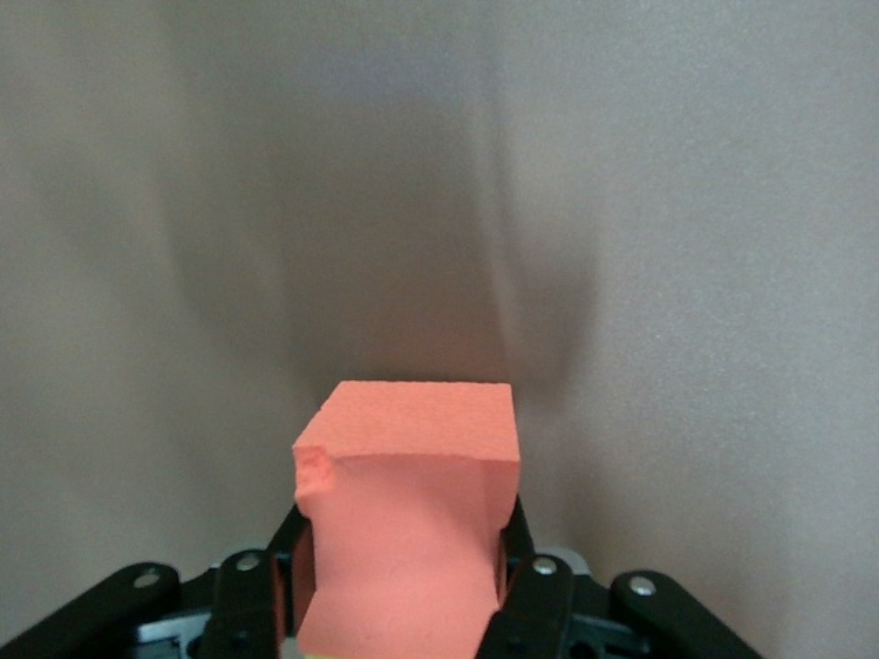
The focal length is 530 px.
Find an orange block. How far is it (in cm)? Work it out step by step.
Location: (407, 466)
Edge pixels: (311, 520), (507, 520)
Span in the image = 507 - 311 = 196 px
Actual span: about 5.0 cm
Distance from the camera = focal length * actual span / span in the image = 530 * 5.0 / 196 = 13.5 cm
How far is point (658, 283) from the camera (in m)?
0.165
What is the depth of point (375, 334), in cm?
18.8
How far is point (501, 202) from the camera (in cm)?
16.7
